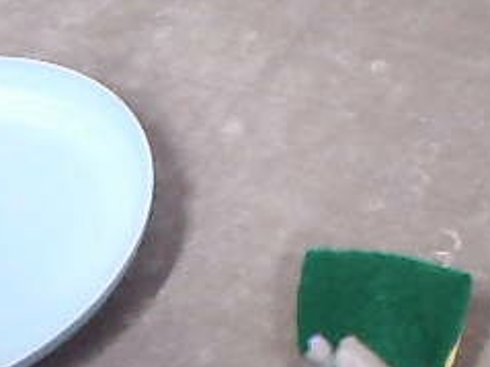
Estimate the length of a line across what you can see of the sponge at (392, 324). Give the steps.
Actual span: about 6.3 cm
Endpoints: (299, 301), (460, 341)
Apparent span = sqrt((460 - 299)^2 + (341 - 301)^2) = 166 px
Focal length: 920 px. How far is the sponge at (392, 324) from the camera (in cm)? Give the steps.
Depth = focal length * actual span / apparent span = 920 * 6.3 / 166 = 34.9 cm
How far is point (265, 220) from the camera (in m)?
0.419
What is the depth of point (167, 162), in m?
0.446
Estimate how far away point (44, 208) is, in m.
0.424
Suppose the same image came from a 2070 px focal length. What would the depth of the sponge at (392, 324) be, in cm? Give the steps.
Depth = focal length * actual span / apparent span = 2070 * 6.3 / 166 = 78.6 cm
